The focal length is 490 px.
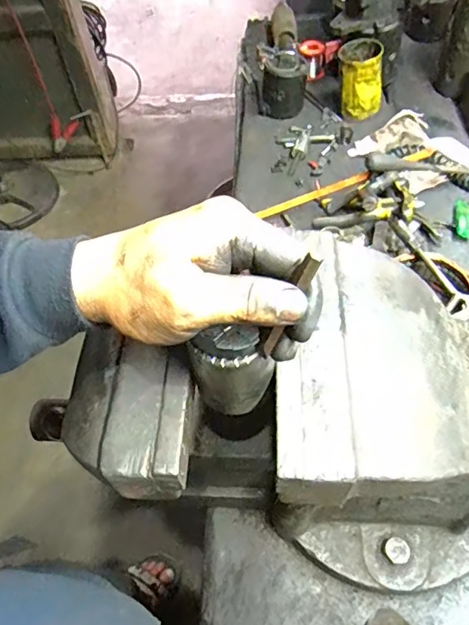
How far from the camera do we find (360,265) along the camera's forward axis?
387 millimetres

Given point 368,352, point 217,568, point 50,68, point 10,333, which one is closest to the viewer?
point 10,333

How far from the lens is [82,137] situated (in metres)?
1.94

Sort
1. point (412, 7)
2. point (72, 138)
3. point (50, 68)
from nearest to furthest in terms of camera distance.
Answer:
point (412, 7)
point (50, 68)
point (72, 138)

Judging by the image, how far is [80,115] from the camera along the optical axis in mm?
1864

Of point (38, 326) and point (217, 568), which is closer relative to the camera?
point (38, 326)

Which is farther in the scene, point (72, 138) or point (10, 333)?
point (72, 138)

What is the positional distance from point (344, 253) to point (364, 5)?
25.09 inches

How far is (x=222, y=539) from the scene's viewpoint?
1.691ft

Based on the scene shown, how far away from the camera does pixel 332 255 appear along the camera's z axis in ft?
1.26

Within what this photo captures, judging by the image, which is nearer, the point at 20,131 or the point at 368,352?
the point at 368,352

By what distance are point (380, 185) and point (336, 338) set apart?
1.512ft

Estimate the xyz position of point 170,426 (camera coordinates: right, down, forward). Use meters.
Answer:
(-0.039, 0.070, 0.304)

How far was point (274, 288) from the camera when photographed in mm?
247

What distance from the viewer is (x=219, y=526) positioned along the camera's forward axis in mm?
522

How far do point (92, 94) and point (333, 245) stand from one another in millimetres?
1769

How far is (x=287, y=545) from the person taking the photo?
50.8 centimetres

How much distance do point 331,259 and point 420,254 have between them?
0.28 metres

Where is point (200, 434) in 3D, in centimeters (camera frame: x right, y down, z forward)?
(-2.9, 10.4, 41.9)

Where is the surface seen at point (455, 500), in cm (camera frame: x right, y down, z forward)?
(17.8, 15.1, 39.7)

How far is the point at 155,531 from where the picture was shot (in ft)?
4.07

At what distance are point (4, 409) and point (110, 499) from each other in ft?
1.40

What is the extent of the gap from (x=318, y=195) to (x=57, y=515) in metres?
1.09
